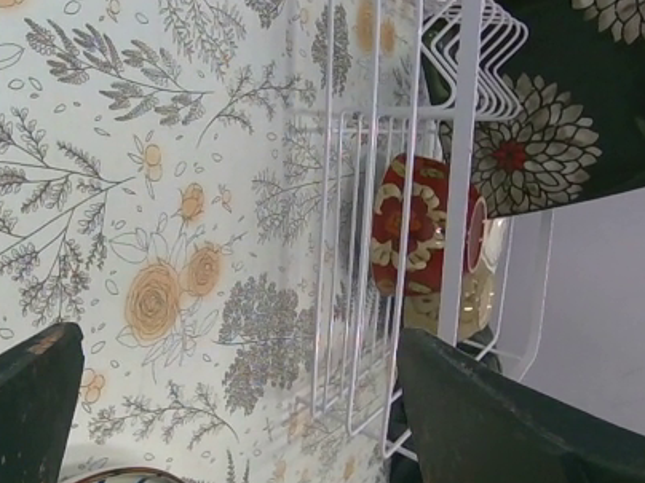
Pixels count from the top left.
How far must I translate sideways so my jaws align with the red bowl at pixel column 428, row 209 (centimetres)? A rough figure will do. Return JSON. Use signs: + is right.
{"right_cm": 13}

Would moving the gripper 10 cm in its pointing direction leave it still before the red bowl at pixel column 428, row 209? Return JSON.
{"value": true}

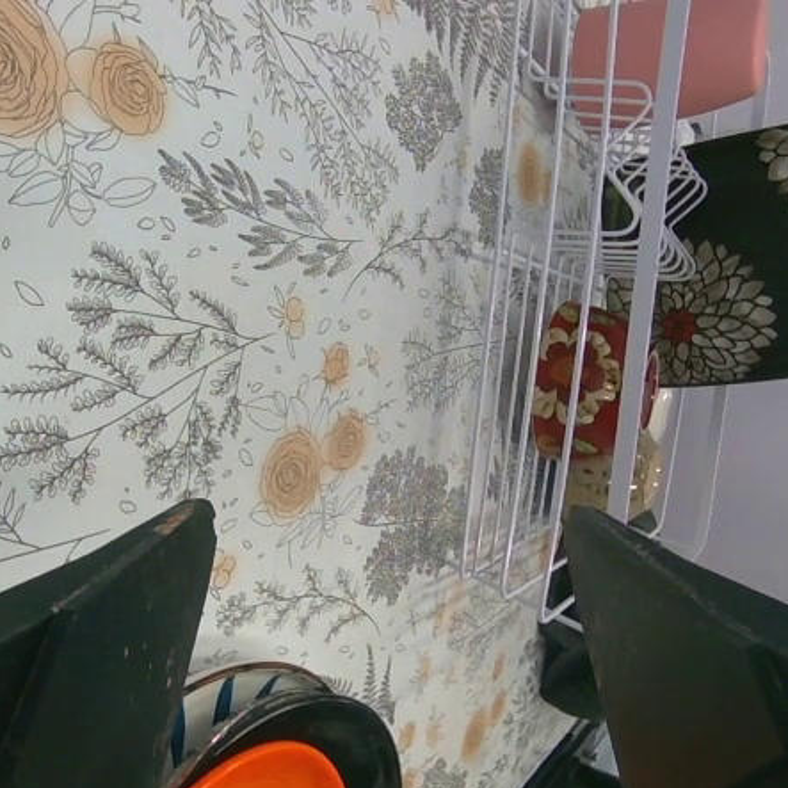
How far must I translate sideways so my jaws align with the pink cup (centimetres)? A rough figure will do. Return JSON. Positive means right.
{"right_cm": 18}

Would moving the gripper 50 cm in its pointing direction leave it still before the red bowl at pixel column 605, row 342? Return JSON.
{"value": false}

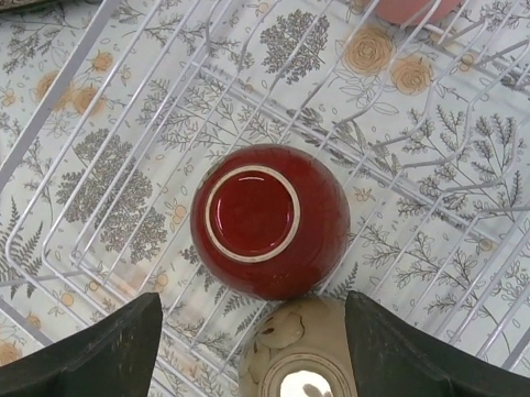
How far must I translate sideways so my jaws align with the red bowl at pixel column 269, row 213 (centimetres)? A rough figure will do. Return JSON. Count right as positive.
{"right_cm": 1}

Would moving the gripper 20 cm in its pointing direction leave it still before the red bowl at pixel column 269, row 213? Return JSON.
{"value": false}

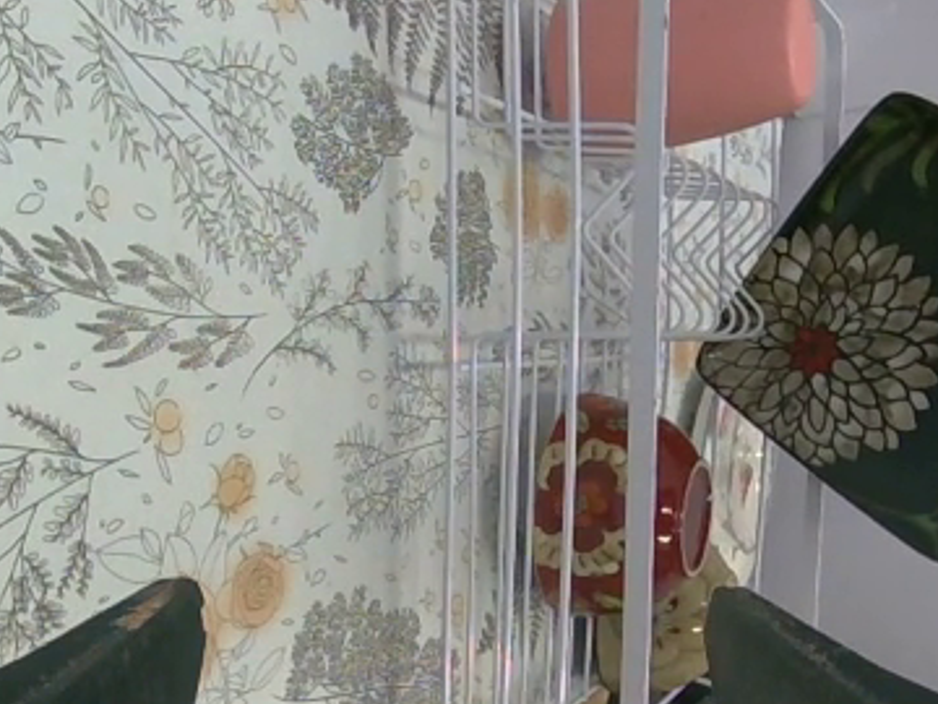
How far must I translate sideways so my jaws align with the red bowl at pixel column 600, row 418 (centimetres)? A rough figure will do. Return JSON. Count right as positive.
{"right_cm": 7}

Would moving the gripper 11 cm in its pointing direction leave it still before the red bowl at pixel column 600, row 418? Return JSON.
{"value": true}

